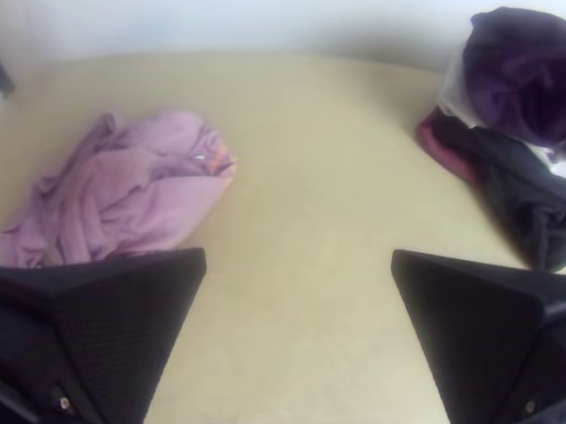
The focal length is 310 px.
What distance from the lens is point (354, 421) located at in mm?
154

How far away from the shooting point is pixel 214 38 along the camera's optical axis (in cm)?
60.1

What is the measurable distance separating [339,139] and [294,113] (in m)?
0.07

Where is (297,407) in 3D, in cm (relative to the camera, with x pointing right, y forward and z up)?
(0.7, 16.4, -12.3)

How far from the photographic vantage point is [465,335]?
0.204ft

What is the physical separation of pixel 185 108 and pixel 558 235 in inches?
17.85

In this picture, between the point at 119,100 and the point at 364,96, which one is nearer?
the point at 364,96

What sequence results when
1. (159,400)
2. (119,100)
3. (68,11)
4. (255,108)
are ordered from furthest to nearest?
1. (68,11)
2. (119,100)
3. (255,108)
4. (159,400)

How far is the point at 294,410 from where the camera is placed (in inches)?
6.42

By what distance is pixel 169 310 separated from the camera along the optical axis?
85 millimetres

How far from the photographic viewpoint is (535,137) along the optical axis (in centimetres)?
20.2

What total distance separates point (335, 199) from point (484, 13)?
268mm

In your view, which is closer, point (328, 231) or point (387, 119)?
point (328, 231)

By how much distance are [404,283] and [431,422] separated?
132 millimetres

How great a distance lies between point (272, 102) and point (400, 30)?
33.1cm

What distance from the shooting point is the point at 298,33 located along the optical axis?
550 mm

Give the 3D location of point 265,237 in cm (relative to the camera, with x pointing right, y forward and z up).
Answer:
(-1.4, 24.8, -2.1)

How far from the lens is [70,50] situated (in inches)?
28.38

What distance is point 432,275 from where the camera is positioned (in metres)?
0.08

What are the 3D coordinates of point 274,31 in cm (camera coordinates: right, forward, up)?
(-2.3, 55.8, 36.9)

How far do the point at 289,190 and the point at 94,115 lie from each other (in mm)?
353

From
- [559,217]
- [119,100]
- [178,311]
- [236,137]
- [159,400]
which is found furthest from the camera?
[119,100]

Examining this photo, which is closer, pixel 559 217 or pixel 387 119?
pixel 559 217
